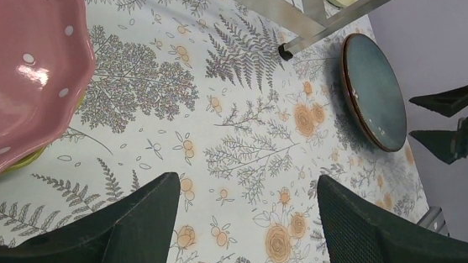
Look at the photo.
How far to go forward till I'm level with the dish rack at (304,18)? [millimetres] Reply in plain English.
Approx. 256 mm.

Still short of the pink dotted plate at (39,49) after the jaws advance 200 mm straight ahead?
no

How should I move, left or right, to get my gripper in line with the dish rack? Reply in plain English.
Right!

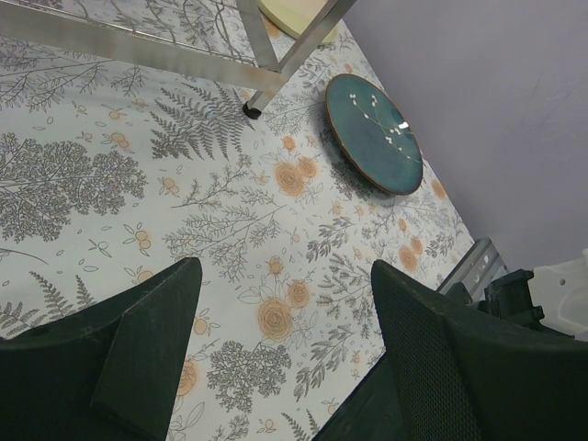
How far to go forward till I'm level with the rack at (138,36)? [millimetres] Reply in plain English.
Approx. 217 mm.

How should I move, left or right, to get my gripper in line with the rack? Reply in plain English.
Left!

